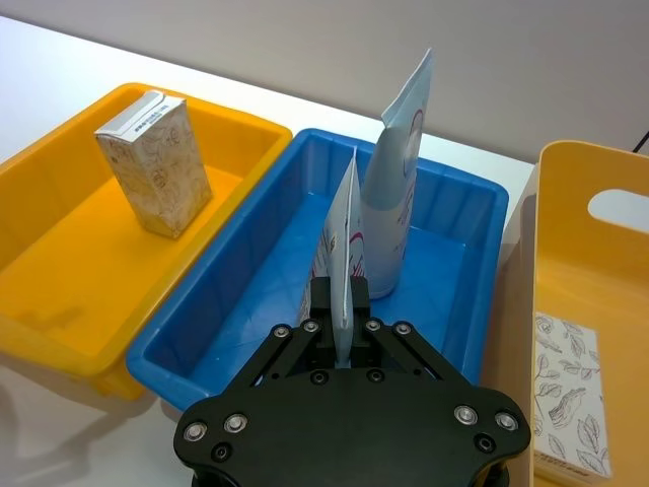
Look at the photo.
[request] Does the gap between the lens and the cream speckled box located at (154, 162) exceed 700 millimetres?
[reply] no
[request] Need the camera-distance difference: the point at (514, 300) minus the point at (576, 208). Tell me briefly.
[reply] Around -81 millimetres, I think.
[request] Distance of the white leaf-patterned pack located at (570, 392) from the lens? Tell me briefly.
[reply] The depth is 245 millimetres.
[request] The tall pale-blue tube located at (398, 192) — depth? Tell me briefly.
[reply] The depth is 217 millimetres.
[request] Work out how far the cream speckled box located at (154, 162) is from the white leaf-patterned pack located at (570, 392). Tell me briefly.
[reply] I get 315 millimetres.
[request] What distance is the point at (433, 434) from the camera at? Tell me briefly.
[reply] Roughly 100 millimetres from the viewpoint.
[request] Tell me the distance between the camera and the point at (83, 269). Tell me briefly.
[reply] About 320 millimetres from the camera.
